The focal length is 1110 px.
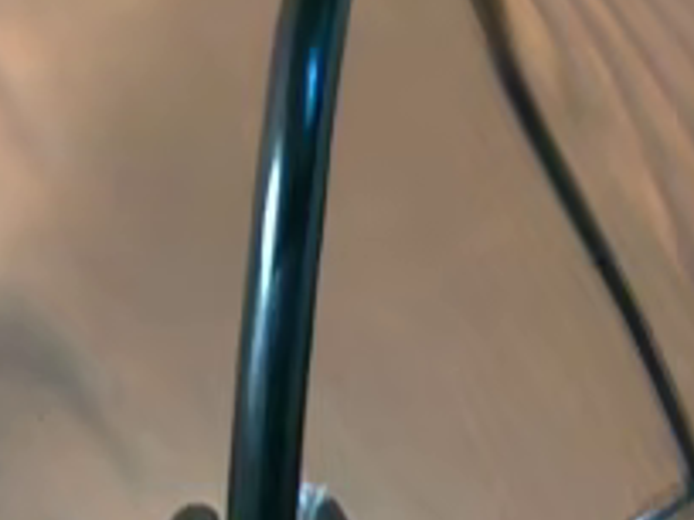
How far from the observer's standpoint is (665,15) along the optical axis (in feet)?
1.27

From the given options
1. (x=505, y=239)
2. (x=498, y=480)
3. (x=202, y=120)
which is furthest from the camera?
(x=202, y=120)

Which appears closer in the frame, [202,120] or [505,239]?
[505,239]

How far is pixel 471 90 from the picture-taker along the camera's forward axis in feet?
1.29

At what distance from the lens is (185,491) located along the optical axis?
345mm

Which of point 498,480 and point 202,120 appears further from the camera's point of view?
point 202,120

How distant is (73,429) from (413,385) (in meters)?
0.12

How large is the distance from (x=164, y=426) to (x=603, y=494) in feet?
0.45

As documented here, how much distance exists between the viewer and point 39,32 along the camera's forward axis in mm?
468

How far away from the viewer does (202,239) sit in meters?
0.39

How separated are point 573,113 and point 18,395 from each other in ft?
0.70

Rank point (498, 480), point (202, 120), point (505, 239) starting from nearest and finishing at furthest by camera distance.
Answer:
point (498, 480) → point (505, 239) → point (202, 120)

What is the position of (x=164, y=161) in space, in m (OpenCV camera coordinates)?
(-0.070, -0.037, 0.413)

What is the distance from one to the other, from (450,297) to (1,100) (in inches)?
8.60

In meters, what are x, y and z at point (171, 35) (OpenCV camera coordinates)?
(-0.073, -0.092, 0.446)

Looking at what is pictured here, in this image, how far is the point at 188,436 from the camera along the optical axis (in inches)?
13.97

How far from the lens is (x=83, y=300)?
391mm

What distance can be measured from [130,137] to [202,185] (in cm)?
4.2

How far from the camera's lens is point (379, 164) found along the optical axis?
0.39 m

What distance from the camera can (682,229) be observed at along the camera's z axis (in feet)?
1.14

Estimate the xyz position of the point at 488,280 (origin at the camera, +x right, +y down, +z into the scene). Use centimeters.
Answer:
(4.3, 0.6, 35.6)

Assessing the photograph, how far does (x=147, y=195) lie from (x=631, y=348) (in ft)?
0.59
